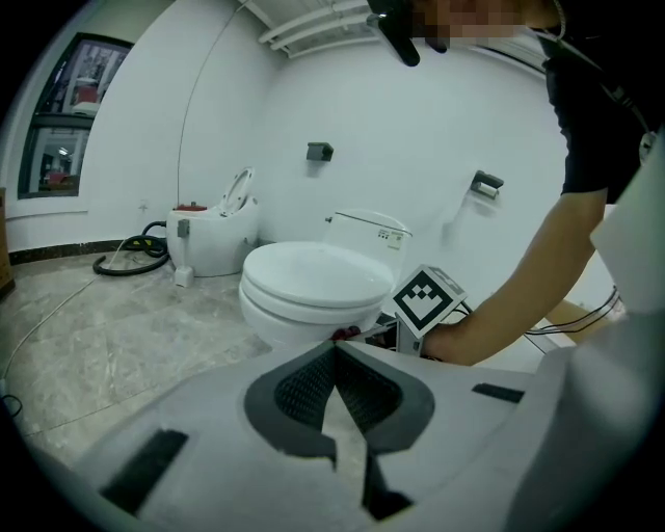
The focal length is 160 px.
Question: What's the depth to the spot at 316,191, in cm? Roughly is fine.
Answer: The spot at 316,191 sits 111 cm from the camera.

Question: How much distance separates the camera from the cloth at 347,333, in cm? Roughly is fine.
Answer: The cloth at 347,333 has a depth from the camera of 25 cm.

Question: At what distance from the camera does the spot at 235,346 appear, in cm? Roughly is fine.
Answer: Measured from the camera, the spot at 235,346 is 54 cm away.

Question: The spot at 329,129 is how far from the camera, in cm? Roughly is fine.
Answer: Relative to the camera, the spot at 329,129 sits at a depth of 100 cm.

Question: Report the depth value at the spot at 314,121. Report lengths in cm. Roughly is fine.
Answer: The distance between the lens and the spot at 314,121 is 103 cm.

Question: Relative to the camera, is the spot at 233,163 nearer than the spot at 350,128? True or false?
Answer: False.

